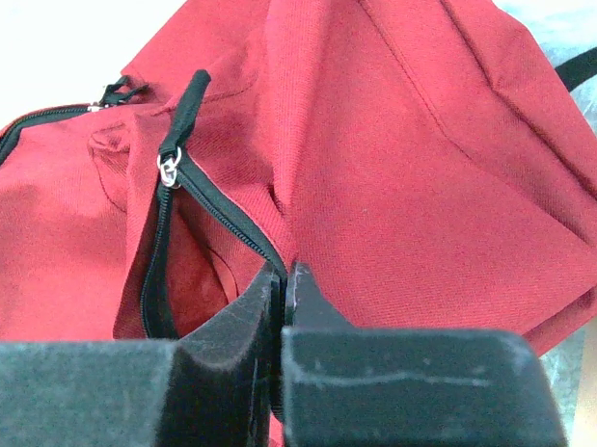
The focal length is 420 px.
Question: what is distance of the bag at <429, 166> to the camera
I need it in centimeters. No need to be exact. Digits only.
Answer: 23

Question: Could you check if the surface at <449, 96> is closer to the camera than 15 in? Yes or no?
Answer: Yes

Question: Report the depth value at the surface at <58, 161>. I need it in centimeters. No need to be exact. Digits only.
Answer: 24

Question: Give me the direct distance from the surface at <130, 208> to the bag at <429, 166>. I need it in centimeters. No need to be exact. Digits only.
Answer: 16

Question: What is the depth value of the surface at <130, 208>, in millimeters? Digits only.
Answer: 216

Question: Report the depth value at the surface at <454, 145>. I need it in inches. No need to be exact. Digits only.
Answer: 9

